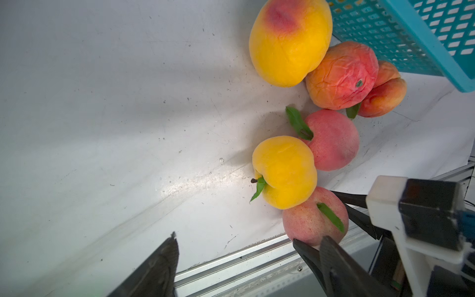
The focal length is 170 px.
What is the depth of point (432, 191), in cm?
11.0
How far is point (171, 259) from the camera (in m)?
0.089
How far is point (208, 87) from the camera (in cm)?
18.7
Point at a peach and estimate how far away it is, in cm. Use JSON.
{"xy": [340, 82], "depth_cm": 17.1}
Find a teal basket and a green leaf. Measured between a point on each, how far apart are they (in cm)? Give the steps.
Teal basket: at (418, 34), depth: about 13.7 cm
Green leaf: at (305, 134), depth: about 21.2 cm
Gap in the image plane: about 9.6 cm
Depth gap = 21.2 - 13.7 = 7.5 cm
Straight-line distance = sqrt(gap in the image plane^2 + depth gap^2) = sqrt(9.6^2 + 7.5^2) = 12.2 cm
